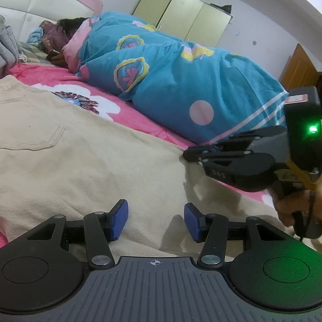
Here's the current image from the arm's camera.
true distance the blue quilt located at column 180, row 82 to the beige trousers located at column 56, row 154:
36.7 centimetres
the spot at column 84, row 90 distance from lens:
46.1 centimetres
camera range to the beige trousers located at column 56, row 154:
16.0 centimetres
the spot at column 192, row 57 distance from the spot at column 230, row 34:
236.1 centimetres
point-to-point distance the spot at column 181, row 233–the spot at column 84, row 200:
8.6 centimetres
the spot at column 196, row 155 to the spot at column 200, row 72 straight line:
28.1 centimetres
